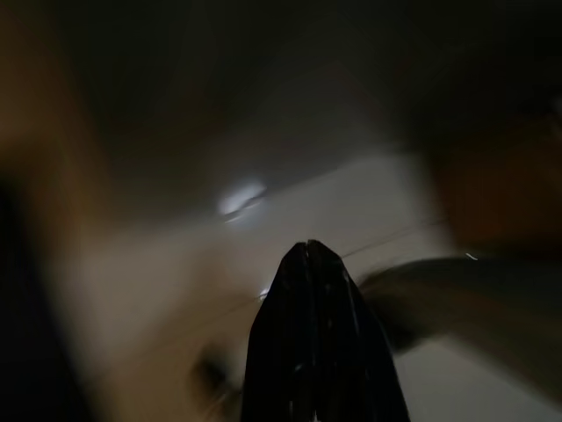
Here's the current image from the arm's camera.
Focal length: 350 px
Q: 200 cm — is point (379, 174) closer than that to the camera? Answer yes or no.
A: Yes
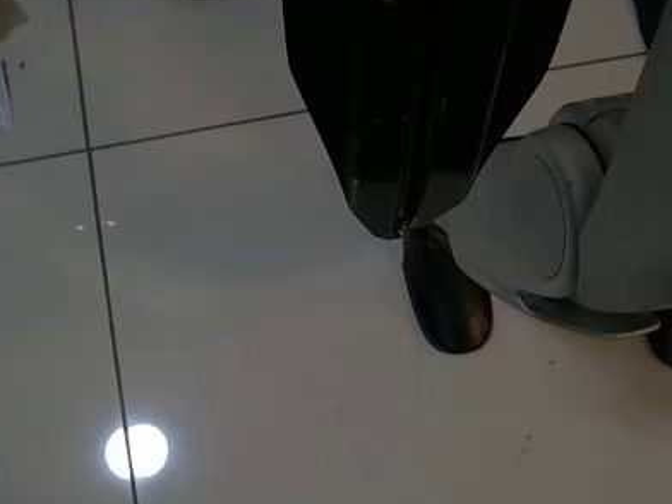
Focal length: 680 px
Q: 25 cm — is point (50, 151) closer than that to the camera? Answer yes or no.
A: No
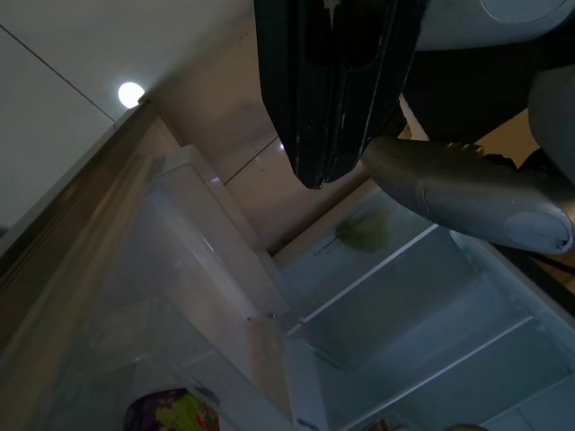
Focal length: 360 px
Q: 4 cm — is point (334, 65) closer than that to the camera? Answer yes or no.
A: No
